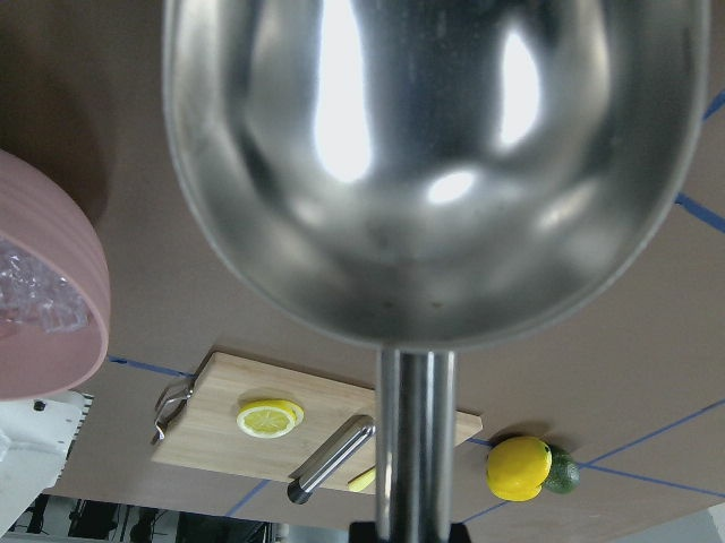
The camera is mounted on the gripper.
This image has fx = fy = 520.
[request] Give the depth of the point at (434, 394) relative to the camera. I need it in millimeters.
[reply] Maybe 111 mm.
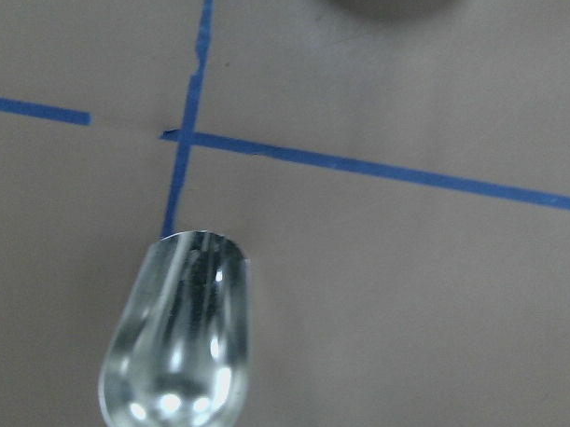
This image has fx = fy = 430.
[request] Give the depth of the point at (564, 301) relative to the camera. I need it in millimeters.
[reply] Maybe 333 mm.
